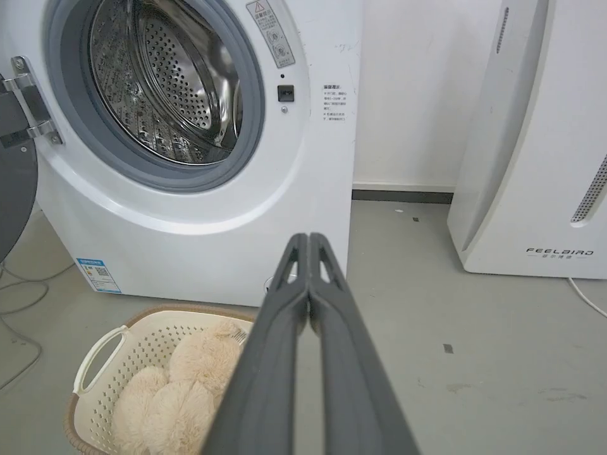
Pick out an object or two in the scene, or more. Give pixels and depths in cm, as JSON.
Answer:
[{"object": "tall white appliance marked FEELBIRD", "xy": [563, 158], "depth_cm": 55.1}]

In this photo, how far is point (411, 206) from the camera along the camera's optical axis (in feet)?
3.418

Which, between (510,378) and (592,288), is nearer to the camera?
(510,378)

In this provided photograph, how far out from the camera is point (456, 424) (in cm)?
51.7

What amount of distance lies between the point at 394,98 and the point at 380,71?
8.4cm

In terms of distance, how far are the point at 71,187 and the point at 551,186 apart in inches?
35.50

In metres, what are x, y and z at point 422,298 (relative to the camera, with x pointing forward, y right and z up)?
(0.734, 0.280, -0.167)

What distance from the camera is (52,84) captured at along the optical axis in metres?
0.467

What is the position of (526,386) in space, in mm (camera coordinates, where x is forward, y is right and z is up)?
(556, 407, -291)

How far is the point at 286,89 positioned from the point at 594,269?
0.805 metres

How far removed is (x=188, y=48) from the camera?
75.9 centimetres

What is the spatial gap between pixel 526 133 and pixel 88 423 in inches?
32.80

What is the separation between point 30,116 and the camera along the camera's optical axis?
480 mm

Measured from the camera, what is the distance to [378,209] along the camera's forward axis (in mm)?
1042

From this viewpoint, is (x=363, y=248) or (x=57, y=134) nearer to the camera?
(x=57, y=134)

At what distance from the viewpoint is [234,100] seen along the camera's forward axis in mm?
792

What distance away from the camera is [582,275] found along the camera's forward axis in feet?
2.348

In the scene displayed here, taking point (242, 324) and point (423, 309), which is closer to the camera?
point (242, 324)
